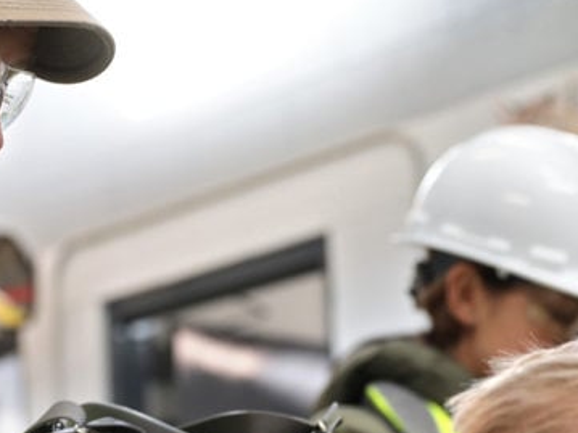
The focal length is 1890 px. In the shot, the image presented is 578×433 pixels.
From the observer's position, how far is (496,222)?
2.98 m

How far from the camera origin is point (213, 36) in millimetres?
6961

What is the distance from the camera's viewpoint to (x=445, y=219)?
3.01 m

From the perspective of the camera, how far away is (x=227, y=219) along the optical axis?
7067mm

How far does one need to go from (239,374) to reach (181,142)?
3.95 feet

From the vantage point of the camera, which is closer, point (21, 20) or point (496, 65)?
point (21, 20)

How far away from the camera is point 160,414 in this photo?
7.83 meters

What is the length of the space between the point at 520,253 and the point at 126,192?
466 cm

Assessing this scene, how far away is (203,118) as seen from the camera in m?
7.11

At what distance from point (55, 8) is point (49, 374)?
6.58 m

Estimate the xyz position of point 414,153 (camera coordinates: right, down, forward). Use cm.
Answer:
(41, -21, 619)

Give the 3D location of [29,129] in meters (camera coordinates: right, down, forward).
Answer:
(-1.06, -0.36, 7.69)

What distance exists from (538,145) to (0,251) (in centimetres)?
495

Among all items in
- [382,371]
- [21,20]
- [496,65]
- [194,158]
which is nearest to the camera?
[21,20]

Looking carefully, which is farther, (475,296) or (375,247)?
(375,247)

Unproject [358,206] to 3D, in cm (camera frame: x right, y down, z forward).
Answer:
(24, -3, 646)

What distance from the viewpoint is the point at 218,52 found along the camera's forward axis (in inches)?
274

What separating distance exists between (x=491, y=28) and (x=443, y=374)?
3.48m

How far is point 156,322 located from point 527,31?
2.57 metres

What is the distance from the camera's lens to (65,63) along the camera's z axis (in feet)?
5.65

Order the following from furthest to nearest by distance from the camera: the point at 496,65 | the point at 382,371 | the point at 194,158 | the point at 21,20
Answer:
1. the point at 194,158
2. the point at 496,65
3. the point at 382,371
4. the point at 21,20

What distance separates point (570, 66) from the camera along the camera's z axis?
5693 mm

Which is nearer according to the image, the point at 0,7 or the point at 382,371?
the point at 0,7
